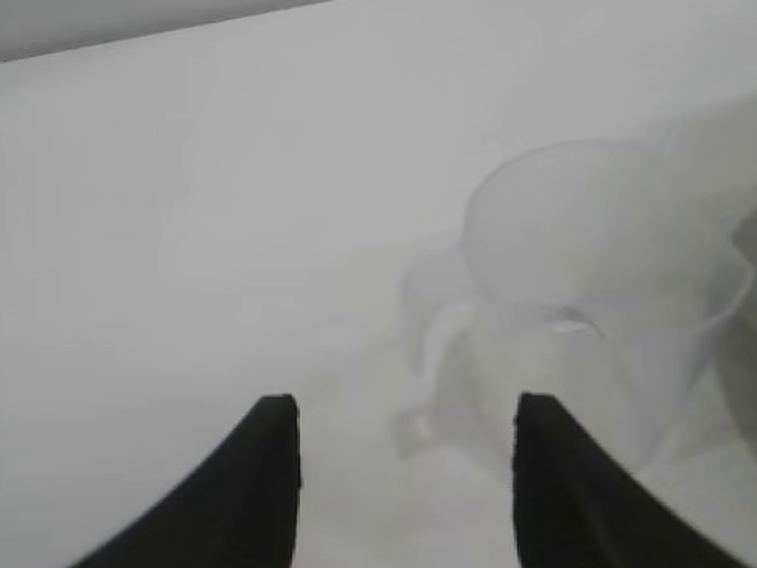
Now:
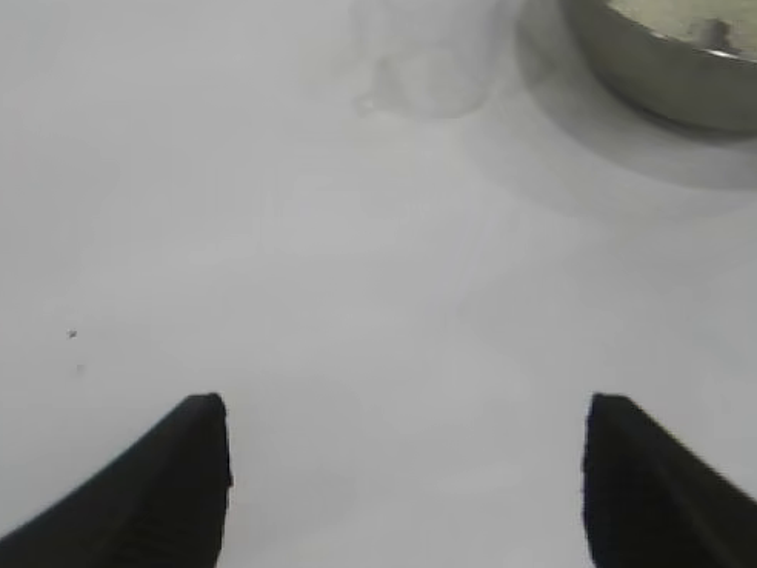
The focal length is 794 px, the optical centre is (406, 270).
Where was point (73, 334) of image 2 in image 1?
out of view
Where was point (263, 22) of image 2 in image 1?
[260, 251]
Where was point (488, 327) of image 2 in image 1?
out of view
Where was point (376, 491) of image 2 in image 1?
out of view
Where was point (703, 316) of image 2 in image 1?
out of view
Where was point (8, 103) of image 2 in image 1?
out of view
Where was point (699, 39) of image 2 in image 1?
out of view
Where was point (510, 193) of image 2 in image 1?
out of view
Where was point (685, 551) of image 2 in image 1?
on the gripper
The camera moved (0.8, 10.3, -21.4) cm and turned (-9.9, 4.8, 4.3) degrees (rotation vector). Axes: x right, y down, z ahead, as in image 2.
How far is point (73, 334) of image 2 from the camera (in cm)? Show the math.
Match in image 1: out of view, so can't triangulate
Estimated depth ≈ 38.7 cm
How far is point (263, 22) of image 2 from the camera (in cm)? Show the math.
Match in image 1: (260, 251)
Lens distortion: small
Corrected for the turn = (260, 251) rotated by (9.9, -4.8, -4.3) degrees = (180, 124)
Disparity in y = 124 - 22 = 102 px
Pixels from centre = 124 - 270 = -146 px
Depth = (focal length × move down - pixels from centre × move ahead) / disparity = (794 × 10.3 - (-146) × (-21.4)) / 102 = (8178.2 - 3124.4) / 102 = 5053.8 / 102 = 49.5 cm
